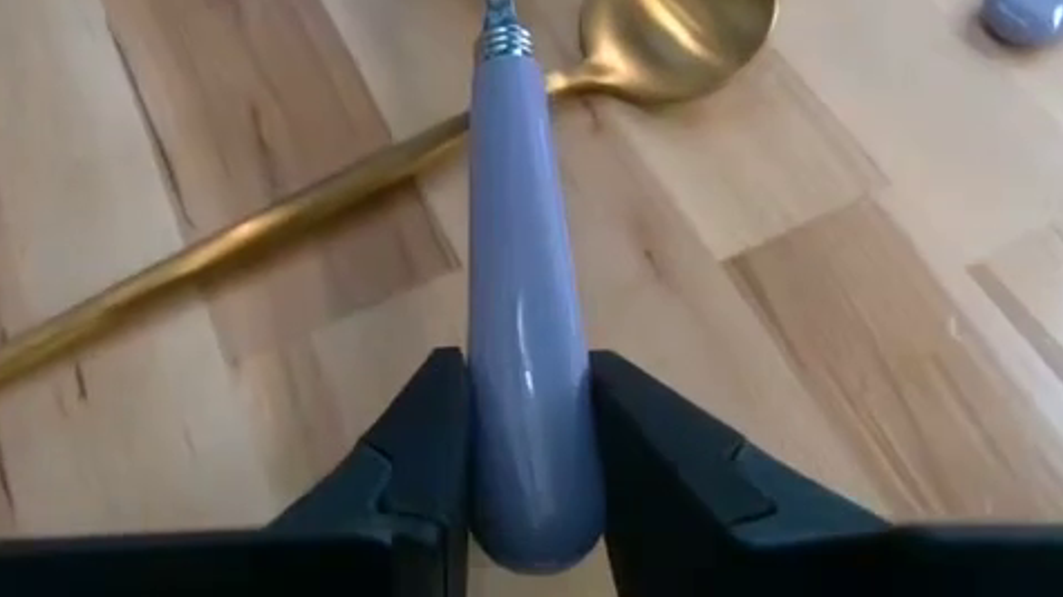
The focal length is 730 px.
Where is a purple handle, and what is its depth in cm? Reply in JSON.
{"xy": [535, 446], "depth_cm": 9.0}
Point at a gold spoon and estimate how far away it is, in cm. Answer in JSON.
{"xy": [679, 5], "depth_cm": 15.1}
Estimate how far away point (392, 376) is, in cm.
12.3
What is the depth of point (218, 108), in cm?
14.6
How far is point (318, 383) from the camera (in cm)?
12.2
